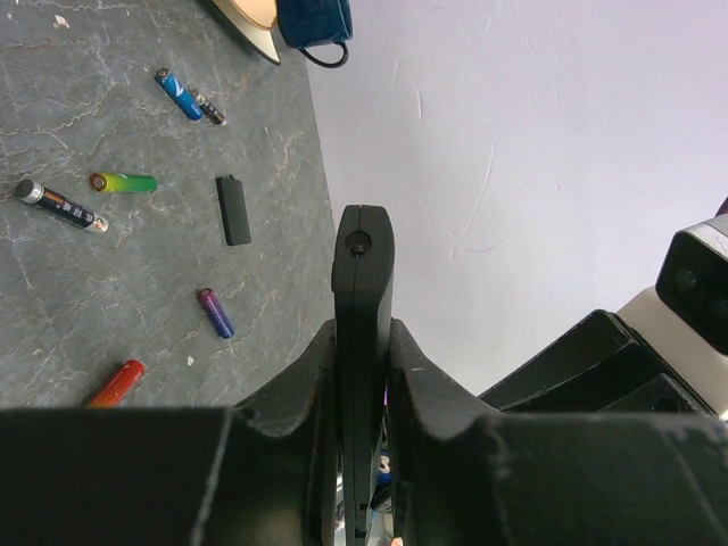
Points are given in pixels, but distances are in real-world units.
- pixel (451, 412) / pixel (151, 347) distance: 9 inches
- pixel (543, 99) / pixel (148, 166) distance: 25 inches
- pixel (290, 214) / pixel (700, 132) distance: 25 inches
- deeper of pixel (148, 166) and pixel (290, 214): Pixel (290, 214)
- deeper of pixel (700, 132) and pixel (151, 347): Pixel (700, 132)
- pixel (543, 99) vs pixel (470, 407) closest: Pixel (470, 407)
